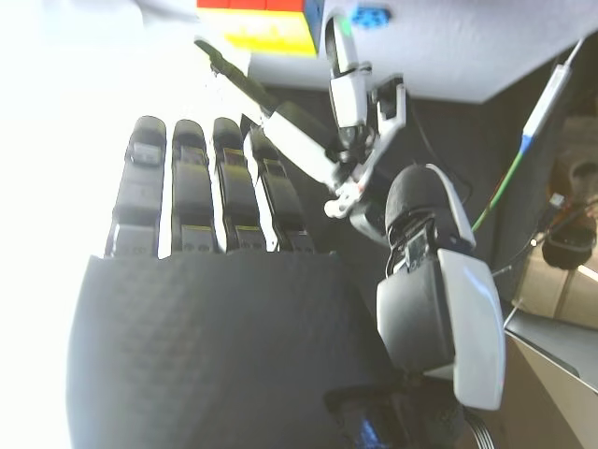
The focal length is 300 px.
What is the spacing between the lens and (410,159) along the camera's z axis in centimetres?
74.8

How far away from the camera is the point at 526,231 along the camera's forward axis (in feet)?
2.818

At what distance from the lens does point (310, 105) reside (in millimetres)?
777

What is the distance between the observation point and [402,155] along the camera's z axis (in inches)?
29.53
